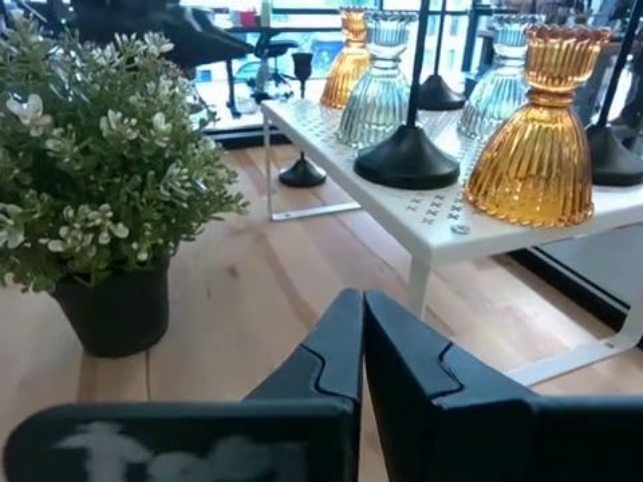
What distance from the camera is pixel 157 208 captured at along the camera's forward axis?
0.241 metres

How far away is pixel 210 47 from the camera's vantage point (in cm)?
52.2

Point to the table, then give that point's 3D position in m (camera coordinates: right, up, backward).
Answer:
(438, 230), at (0.058, 0.005, -0.215)

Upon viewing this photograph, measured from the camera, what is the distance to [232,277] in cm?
42.0

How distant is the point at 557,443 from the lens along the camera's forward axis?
3.6cm

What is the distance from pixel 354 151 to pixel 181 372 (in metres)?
0.203

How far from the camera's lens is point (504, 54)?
0.334 metres

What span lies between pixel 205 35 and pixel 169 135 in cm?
34.1

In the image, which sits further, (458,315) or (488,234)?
(458,315)

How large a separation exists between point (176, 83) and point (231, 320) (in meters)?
0.191

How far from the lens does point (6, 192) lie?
0.224 meters

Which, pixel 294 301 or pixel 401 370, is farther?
pixel 294 301

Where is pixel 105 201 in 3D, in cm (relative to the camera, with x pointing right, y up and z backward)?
(-11.5, 2.1, -23.4)

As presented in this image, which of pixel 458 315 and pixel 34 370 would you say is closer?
pixel 34 370

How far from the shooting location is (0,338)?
34.4 centimetres

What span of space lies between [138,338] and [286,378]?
297 millimetres

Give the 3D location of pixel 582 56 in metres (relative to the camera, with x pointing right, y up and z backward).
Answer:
(0.123, 0.087, -0.203)

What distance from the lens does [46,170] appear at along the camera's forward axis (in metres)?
0.226
